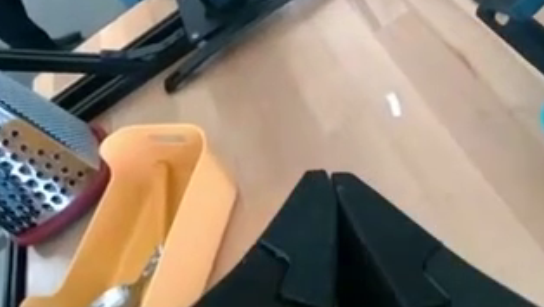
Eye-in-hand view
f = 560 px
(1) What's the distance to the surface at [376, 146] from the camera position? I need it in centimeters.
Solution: 50.1 cm.
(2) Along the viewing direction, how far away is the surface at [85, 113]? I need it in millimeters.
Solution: 743 mm.
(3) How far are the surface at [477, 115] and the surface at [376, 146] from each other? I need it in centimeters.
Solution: 9.0 cm.
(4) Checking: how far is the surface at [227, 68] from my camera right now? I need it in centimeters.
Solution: 66.5 cm.
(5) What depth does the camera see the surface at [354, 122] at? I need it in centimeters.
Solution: 52.8 cm.
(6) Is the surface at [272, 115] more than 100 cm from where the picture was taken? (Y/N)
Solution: N.
